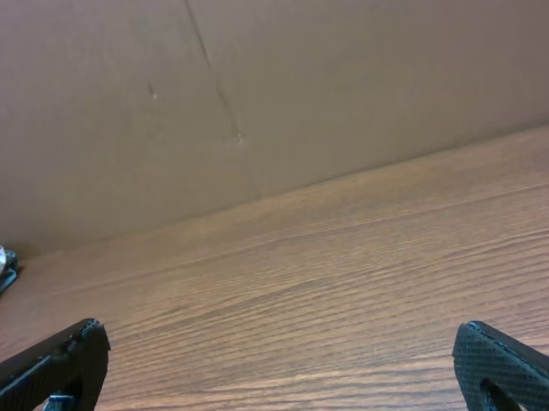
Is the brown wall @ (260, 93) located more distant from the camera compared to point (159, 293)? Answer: yes
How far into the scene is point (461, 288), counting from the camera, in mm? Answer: About 330 mm from the camera.
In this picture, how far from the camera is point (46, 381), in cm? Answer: 7.2 cm.
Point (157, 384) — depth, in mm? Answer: I'd estimate 349 mm.
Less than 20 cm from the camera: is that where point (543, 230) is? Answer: no
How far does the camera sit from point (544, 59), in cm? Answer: Depth: 51.9 cm.
